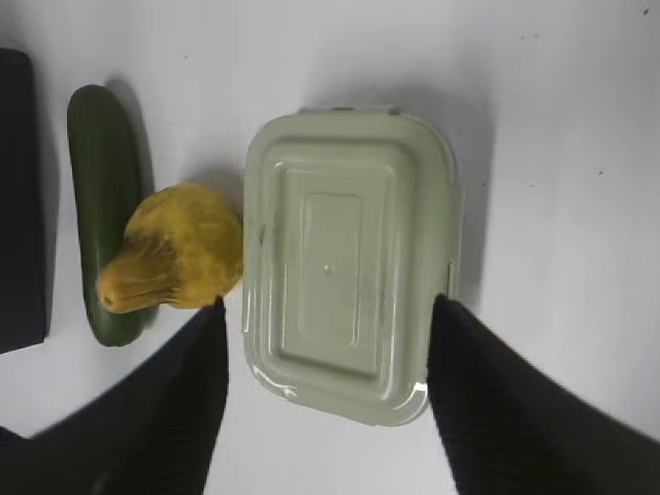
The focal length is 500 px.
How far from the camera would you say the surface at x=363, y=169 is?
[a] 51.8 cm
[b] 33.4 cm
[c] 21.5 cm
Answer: c
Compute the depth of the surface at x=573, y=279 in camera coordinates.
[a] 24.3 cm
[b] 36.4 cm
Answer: a
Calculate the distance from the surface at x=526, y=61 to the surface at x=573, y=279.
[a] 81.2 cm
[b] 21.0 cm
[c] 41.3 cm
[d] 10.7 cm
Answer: d
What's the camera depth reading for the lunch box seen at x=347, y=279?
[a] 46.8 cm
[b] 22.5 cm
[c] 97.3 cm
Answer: b
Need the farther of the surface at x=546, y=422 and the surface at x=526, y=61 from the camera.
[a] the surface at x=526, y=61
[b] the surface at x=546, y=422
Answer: a
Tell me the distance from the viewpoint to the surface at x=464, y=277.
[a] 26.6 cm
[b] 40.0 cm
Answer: a
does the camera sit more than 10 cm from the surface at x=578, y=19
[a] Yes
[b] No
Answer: a
